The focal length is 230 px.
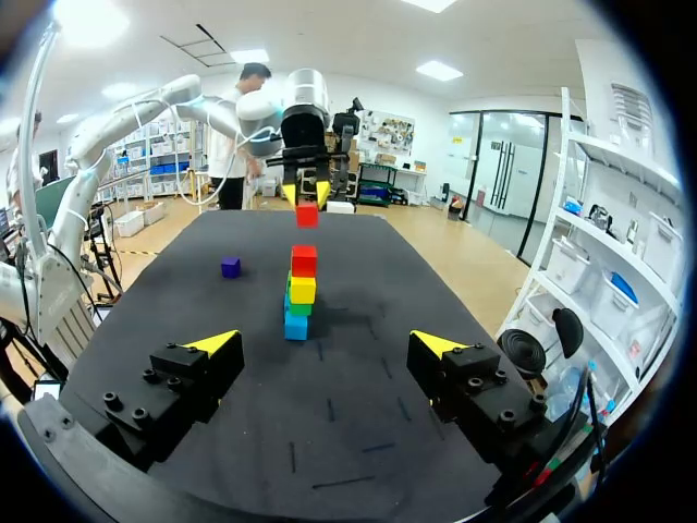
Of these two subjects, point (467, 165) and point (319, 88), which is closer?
point (319, 88)

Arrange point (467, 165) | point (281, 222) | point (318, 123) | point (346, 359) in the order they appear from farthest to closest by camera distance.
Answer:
point (467, 165), point (281, 222), point (318, 123), point (346, 359)

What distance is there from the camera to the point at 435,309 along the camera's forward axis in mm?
392

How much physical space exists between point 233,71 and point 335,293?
4.822 meters

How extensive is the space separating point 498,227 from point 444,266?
197.5 cm

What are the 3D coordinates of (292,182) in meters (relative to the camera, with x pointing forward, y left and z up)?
(0.337, 0.063, 0.109)

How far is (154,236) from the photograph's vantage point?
216.7cm

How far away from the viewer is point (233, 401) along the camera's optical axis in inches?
7.90

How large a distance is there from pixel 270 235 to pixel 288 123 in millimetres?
355

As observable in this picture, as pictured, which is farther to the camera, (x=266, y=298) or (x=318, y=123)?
(x=266, y=298)

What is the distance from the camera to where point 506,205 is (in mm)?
2957

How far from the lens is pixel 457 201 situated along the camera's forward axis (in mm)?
3942

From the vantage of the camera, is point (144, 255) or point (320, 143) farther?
point (144, 255)

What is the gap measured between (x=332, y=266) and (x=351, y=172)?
11.665ft

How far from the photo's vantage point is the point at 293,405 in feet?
0.694

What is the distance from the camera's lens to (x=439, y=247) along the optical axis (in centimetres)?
263.3

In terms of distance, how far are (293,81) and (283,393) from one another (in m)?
0.547

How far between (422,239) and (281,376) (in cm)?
286.1

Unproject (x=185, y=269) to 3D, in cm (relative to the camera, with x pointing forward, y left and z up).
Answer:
(41.8, 31.5, -3.4)

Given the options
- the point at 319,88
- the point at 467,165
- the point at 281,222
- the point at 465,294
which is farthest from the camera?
the point at 467,165

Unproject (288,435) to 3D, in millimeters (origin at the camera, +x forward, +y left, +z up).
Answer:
(177, 46, -185)

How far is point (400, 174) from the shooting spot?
4.505 metres

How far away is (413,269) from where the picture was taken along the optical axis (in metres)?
0.525
